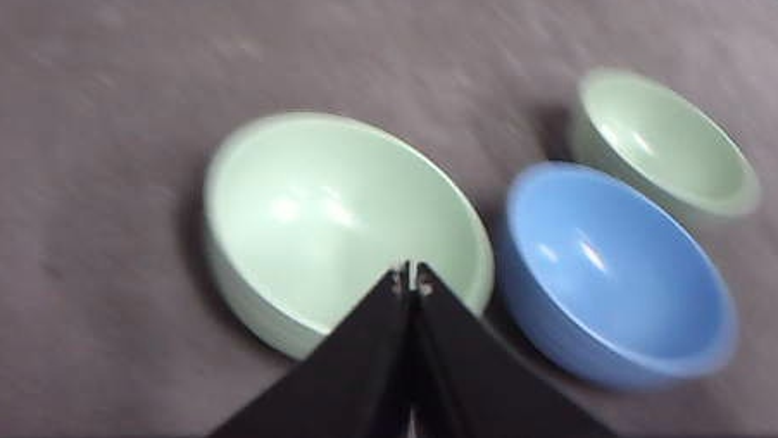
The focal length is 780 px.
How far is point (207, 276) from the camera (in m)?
0.371
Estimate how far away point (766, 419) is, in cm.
46.4
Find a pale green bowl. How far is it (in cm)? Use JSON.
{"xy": [321, 200], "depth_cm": 41.7}
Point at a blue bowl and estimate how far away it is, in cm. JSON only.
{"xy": [609, 287], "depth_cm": 47.5}
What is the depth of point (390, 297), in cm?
11.5
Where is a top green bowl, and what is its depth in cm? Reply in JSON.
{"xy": [635, 130], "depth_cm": 61.7}
